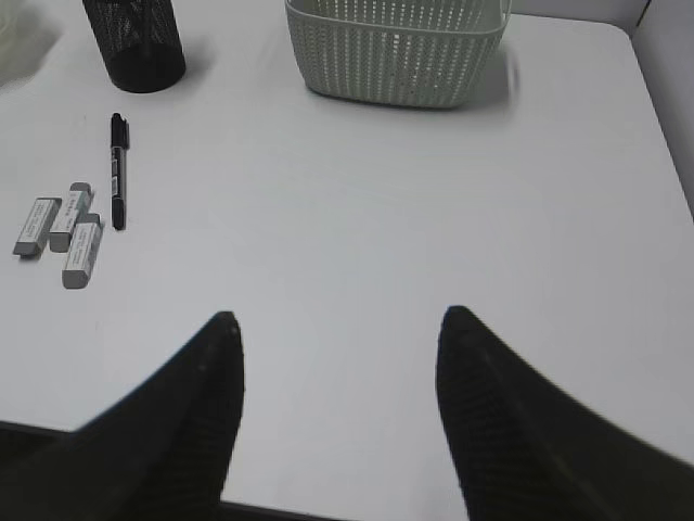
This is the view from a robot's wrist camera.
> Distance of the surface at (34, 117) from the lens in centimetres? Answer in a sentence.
Along the camera's viewing axis, the surface at (34, 117) is 50.8 cm out.
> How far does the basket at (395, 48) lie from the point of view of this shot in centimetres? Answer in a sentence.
The basket at (395, 48) is at a depth of 47.8 cm.
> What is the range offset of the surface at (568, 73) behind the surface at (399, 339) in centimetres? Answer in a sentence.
From the camera, the surface at (568, 73) is more distant than the surface at (399, 339) by 20.5 cm.
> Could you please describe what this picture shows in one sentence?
A white tabletop holds three small grey blocks with white labels, a black marker, a black mesh cup and a grey-green woven-look basket, with two dark gripper fingers in the foreground.
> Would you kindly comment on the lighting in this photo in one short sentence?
The lighting is fairly soft and even, with only faint shadows.
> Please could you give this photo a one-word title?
Tabletop
